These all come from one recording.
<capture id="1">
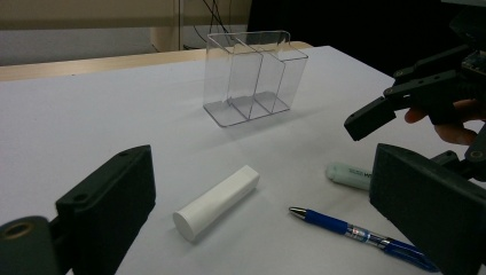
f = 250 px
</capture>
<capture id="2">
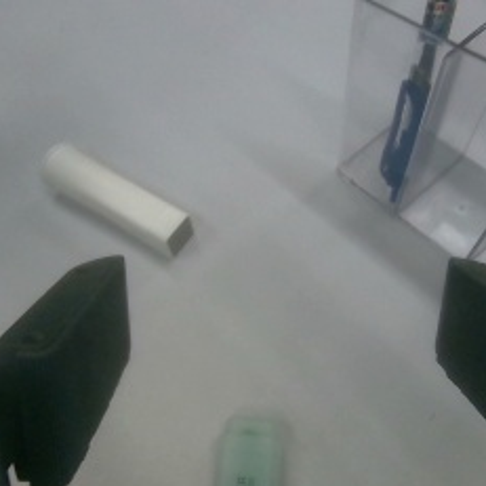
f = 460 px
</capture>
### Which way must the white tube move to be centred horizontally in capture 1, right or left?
left

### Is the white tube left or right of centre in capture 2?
left

